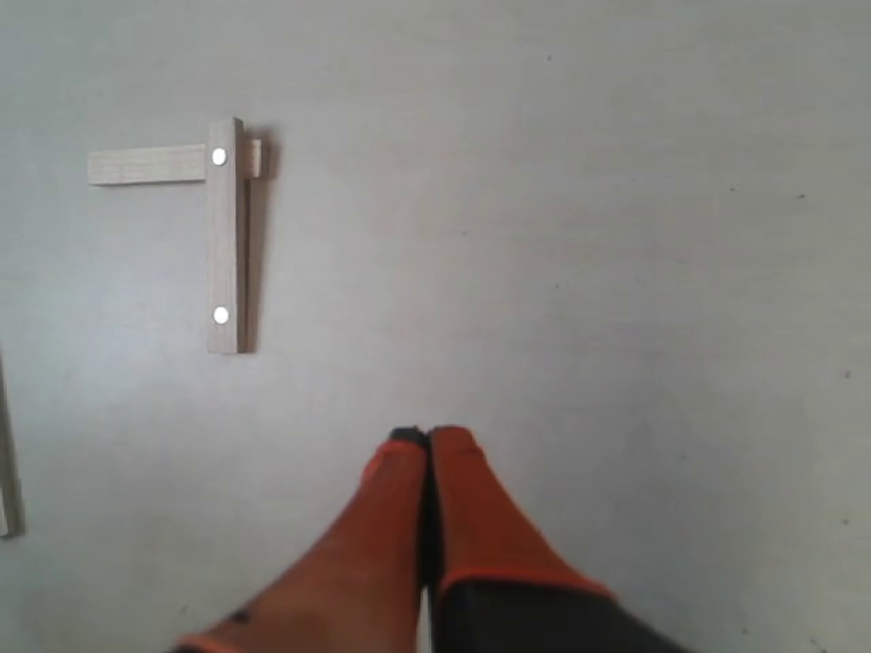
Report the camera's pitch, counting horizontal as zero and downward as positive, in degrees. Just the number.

67

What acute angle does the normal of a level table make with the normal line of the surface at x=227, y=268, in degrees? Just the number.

3

